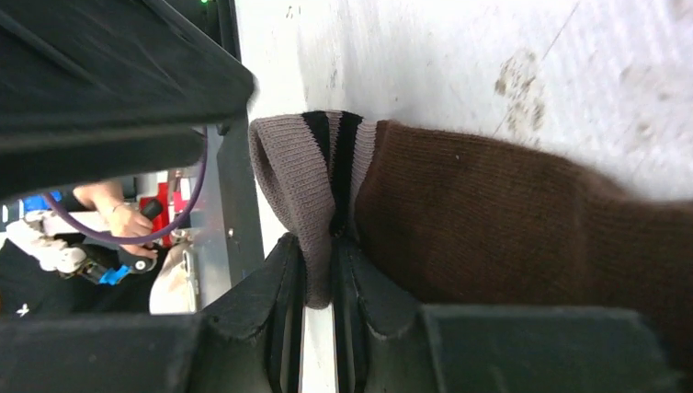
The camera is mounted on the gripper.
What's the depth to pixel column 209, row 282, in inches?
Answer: 22.6 in
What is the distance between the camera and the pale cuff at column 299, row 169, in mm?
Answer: 125 mm
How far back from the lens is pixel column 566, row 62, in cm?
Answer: 7.4 cm
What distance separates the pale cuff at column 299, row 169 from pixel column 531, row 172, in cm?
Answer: 6.8 cm
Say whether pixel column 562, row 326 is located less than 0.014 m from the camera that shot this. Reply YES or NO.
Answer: NO
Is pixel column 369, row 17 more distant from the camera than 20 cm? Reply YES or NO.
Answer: NO
